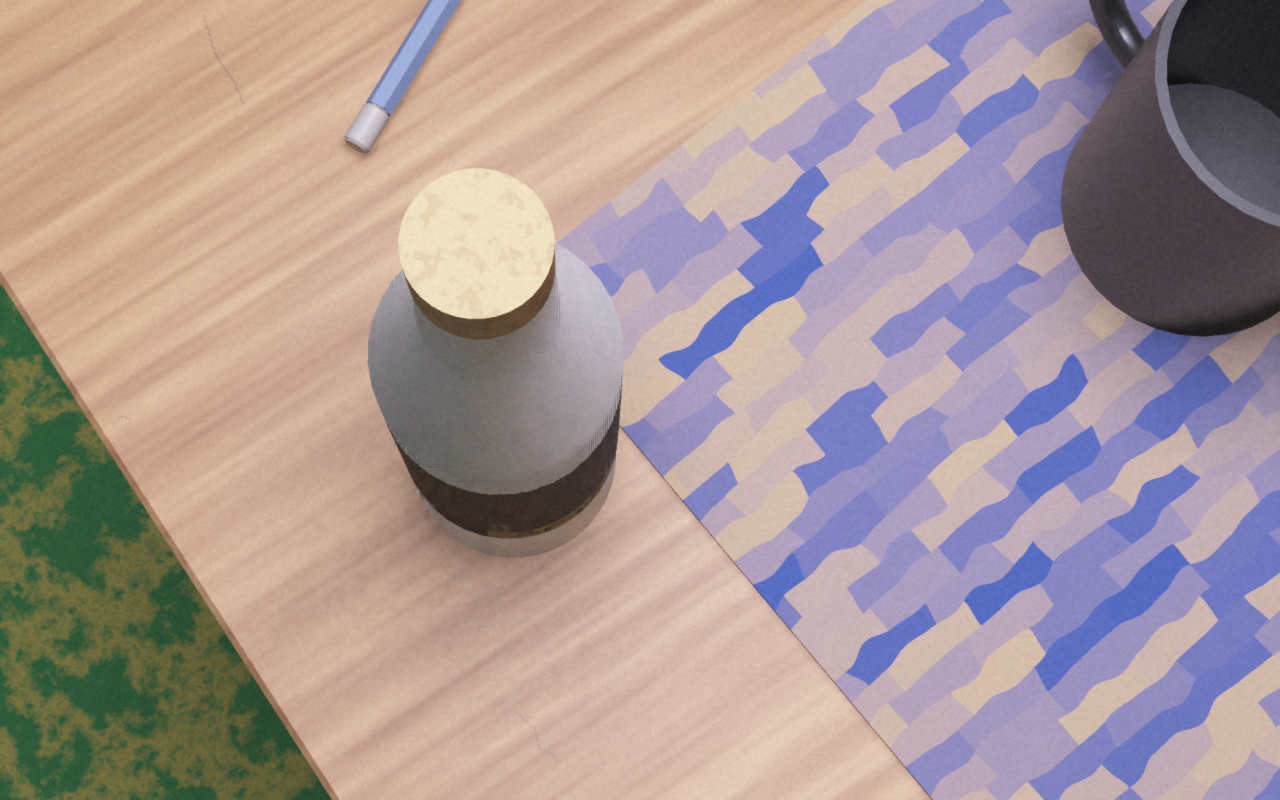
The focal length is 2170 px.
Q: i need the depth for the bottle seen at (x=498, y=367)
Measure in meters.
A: 0.455 meters.
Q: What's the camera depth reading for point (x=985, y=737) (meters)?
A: 0.628 meters.
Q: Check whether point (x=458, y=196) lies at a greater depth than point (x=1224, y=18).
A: Nope.
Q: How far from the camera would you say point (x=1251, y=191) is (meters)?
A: 0.660 meters.
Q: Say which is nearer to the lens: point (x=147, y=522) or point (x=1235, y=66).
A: Point (x=1235, y=66).
